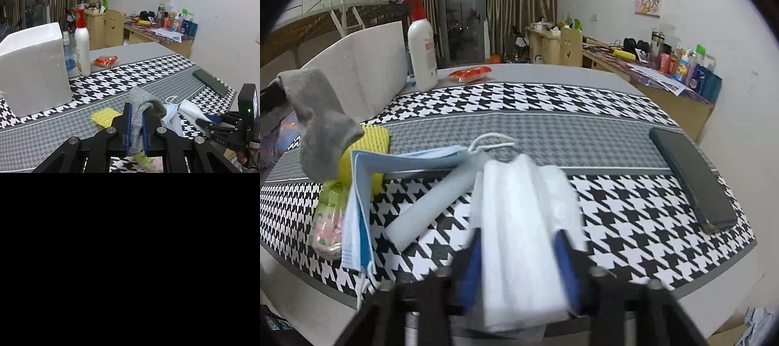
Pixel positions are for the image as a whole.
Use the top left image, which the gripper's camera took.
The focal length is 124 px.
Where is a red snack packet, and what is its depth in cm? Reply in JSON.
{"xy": [106, 60], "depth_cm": 41.8}
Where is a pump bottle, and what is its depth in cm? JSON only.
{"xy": [82, 50], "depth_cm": 31.8}
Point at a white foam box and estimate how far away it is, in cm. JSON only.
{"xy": [30, 68], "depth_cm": 16.6}
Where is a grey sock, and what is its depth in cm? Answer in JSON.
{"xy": [144, 100], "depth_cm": 11.4}
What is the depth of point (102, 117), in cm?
21.8
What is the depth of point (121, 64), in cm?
44.9
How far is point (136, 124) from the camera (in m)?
0.099
